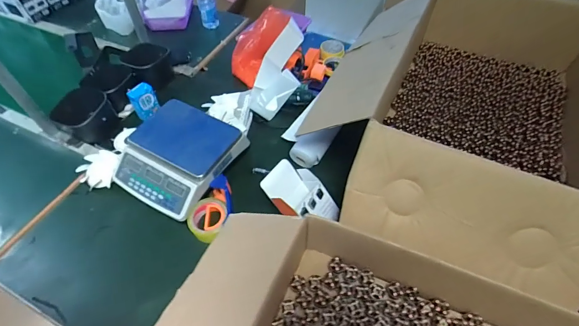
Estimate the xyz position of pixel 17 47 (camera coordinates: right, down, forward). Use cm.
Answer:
(-139.8, -59.1, 162.6)

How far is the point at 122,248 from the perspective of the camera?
0.766 meters

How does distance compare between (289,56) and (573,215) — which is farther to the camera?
(289,56)

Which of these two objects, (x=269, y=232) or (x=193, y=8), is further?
(x=193, y=8)

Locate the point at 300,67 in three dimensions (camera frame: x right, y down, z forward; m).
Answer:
(0.038, -0.334, 1.111)

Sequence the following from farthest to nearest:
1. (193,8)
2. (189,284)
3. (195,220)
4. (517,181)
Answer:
(193,8), (195,220), (189,284), (517,181)

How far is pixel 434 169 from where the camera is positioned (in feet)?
1.857

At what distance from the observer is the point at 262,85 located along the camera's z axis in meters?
1.005

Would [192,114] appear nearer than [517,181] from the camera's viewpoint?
No

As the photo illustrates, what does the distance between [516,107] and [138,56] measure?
1242mm

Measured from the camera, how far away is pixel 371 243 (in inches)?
21.08

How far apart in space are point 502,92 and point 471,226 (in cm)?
55.0

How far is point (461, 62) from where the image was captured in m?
1.017

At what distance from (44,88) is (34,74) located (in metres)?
0.146

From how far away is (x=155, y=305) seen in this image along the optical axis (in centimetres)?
68.0

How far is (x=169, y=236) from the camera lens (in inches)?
30.32

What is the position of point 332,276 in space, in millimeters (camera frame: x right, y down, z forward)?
(80, 213, 590)

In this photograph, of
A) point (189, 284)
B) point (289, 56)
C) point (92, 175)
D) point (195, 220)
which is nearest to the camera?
point (189, 284)

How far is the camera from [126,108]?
40.90 inches

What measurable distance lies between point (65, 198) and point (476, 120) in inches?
44.84

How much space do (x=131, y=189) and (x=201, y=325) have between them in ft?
1.535

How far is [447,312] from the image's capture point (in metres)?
0.552

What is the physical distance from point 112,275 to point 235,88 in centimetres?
68.1
